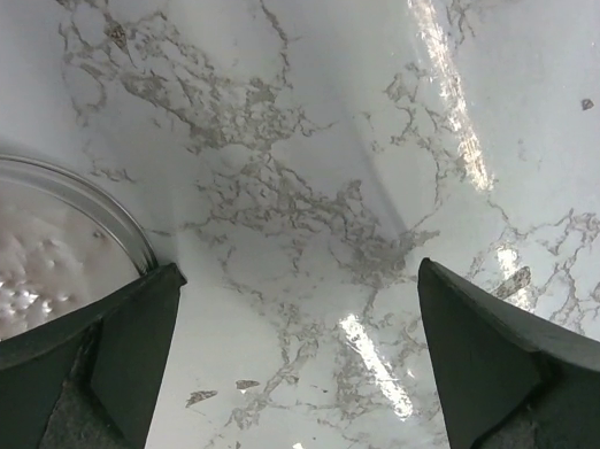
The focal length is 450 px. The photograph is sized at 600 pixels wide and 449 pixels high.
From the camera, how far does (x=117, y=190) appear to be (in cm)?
13.6

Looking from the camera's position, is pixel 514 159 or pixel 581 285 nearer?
pixel 514 159

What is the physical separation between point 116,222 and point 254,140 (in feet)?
0.17

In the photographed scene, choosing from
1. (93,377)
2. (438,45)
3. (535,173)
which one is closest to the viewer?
(93,377)

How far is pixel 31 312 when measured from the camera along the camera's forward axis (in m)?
0.14

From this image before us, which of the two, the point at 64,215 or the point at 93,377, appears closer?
the point at 93,377

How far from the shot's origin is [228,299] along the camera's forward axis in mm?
160

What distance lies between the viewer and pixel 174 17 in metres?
0.11

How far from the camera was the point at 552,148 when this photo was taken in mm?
141

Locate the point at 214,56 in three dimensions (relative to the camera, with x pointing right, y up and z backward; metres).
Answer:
(-0.023, 0.045, -0.118)

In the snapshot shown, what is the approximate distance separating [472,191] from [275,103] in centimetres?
7.0

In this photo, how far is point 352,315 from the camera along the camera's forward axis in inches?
6.66

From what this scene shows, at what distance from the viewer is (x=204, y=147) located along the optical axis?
13.1 cm

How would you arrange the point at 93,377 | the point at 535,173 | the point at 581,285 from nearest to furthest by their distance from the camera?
the point at 93,377, the point at 535,173, the point at 581,285

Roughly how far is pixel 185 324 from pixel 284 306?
37 millimetres

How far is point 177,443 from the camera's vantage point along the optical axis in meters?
0.20

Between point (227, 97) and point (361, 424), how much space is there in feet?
0.51

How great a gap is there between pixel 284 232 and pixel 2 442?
9.6 centimetres

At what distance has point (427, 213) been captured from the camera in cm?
14.9

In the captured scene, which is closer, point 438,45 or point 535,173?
point 438,45

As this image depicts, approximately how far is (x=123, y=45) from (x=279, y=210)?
0.210 ft

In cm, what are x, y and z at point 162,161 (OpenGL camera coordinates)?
(-4.0, 1.9, -13.2)

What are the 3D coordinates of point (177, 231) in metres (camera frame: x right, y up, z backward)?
(-0.039, -0.002, -0.145)
